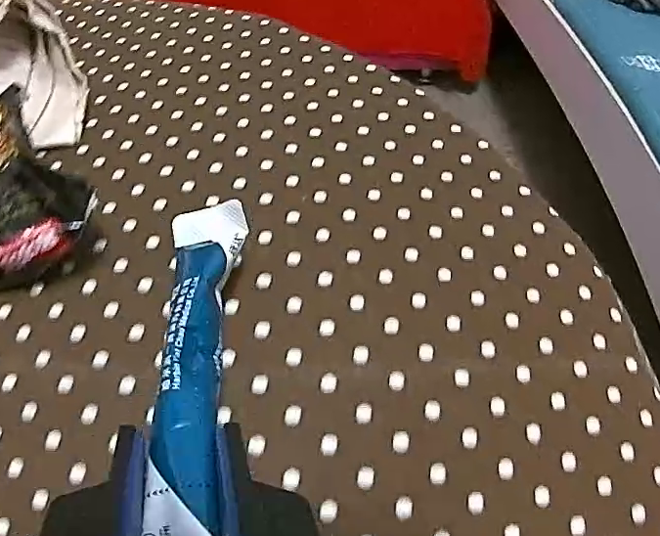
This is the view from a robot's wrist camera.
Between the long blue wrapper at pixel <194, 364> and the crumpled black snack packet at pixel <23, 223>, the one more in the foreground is the long blue wrapper.
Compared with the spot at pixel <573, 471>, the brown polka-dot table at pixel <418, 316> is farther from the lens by 1.1 inches.
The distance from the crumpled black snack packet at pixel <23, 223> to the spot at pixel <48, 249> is 0.5 inches.
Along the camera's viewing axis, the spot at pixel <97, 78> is 9.4 inches out.
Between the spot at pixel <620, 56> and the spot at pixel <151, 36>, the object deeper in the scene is the spot at pixel <620, 56>.
